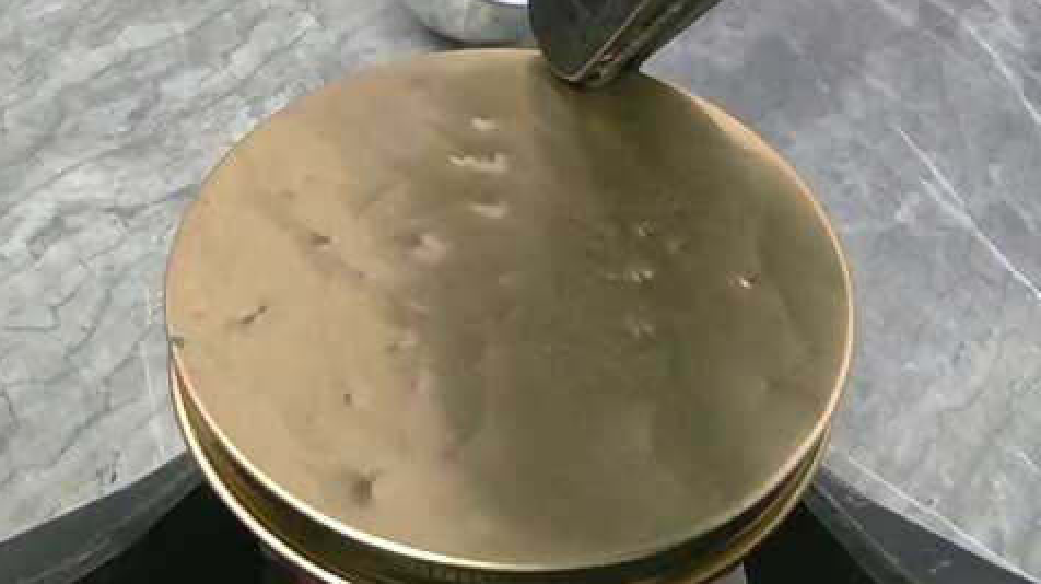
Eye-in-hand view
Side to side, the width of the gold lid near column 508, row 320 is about 3.1 in.
